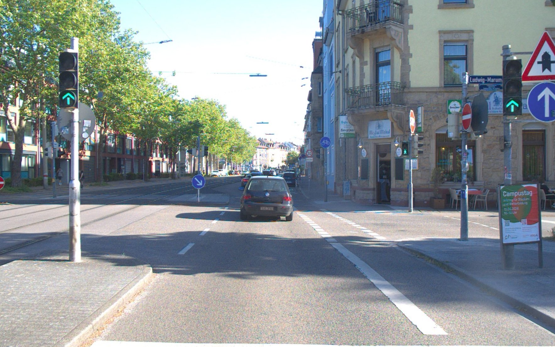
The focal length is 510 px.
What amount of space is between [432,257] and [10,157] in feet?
150

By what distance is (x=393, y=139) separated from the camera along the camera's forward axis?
76.7ft

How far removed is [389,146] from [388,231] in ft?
34.5

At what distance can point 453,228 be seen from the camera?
14.6 meters

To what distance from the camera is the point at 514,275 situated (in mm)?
7460

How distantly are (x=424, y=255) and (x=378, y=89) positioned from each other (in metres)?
15.8

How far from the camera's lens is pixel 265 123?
6996 centimetres

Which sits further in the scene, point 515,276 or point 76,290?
point 515,276

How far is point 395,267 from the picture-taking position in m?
8.49

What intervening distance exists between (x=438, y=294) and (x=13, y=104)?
40.8 m

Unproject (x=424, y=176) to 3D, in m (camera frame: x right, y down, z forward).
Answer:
(6.60, 0.14, 22.81)

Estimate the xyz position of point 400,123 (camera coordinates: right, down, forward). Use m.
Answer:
(5.48, -2.11, 22.58)

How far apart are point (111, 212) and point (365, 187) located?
12.1 meters

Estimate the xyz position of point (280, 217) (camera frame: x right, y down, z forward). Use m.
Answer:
(0.08, 1.28, 15.50)

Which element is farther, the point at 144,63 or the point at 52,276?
the point at 144,63

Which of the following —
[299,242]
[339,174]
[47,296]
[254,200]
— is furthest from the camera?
[339,174]

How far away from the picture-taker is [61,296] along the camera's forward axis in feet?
18.8

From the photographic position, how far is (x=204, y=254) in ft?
30.9

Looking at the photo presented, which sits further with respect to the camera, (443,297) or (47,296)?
(443,297)

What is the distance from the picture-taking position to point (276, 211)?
15.4m

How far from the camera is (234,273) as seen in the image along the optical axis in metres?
7.69

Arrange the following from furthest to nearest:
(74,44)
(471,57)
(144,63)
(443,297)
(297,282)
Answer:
(144,63) → (471,57) → (74,44) → (297,282) → (443,297)

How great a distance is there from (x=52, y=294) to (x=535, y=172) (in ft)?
73.1
